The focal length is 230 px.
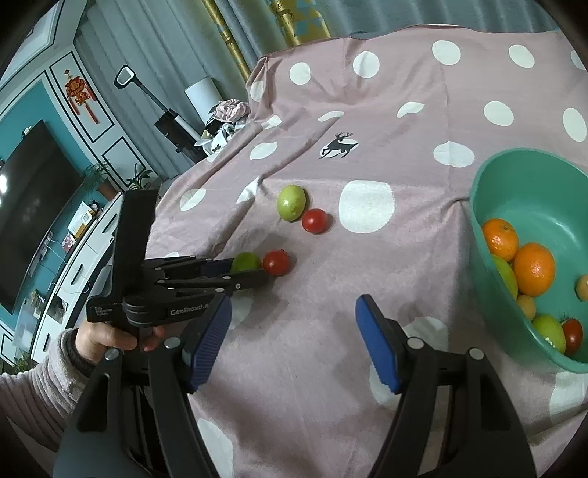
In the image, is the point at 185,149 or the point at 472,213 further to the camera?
the point at 185,149

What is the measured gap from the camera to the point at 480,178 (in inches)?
5.02

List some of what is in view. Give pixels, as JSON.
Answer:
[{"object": "teal plastic bowl", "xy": [529, 173]}]

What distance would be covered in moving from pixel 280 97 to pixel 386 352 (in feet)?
2.224

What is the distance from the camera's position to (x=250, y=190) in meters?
0.329

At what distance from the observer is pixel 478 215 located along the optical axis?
14.2cm

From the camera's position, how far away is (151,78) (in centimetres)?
105.9

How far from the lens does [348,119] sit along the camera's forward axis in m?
0.441

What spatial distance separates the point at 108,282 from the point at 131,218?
0.057 meters

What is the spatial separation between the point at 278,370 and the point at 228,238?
0.187 metres

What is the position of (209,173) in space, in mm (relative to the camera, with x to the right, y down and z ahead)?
(-205, -159, 493)

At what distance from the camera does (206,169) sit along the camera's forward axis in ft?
1.657

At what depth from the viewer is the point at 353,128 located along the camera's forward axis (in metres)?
0.403

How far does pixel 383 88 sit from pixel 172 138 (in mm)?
1281

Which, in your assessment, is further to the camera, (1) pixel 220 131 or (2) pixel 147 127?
(2) pixel 147 127

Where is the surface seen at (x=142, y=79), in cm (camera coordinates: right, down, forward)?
(-113.1, -119.2, 104.1)

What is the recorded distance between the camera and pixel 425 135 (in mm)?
303

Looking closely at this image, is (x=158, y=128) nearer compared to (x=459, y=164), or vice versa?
(x=459, y=164)
